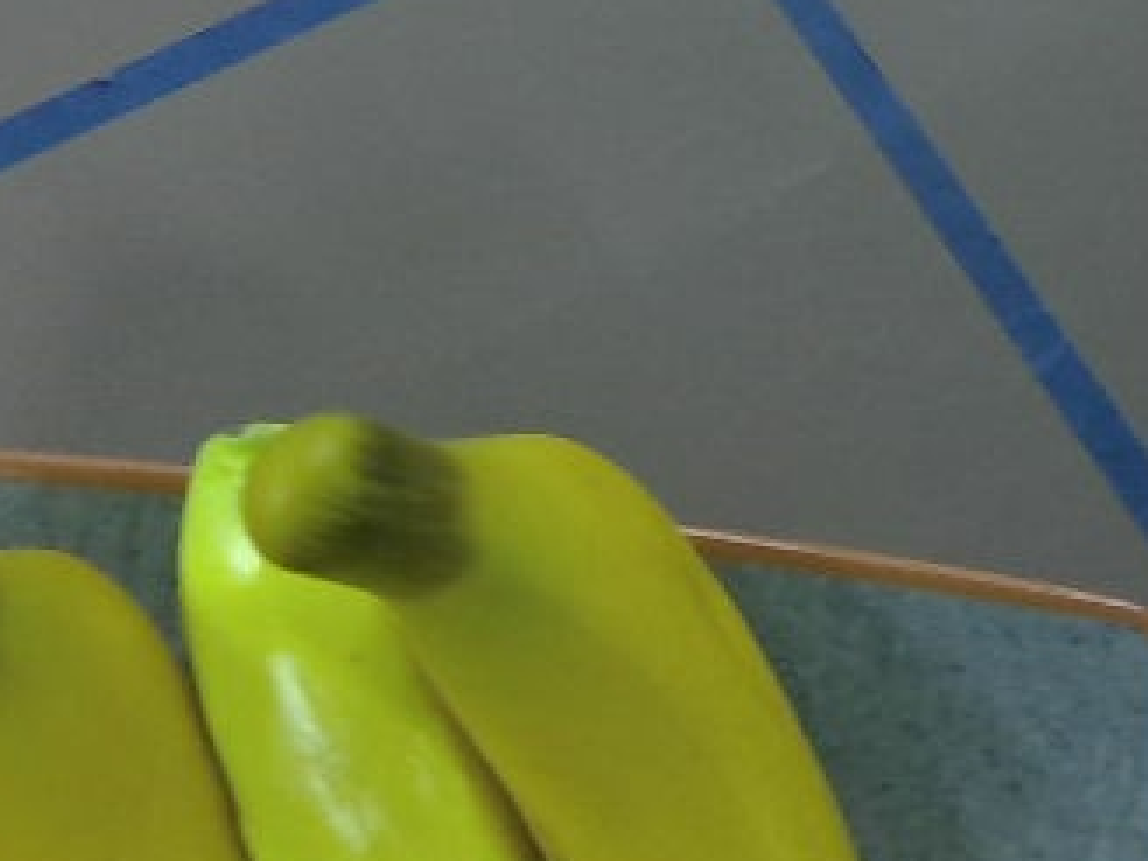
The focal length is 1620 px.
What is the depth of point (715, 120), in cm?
33.7
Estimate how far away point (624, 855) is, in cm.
19.4
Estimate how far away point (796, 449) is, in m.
0.31
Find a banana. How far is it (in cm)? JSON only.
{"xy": [603, 670], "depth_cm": 19.5}
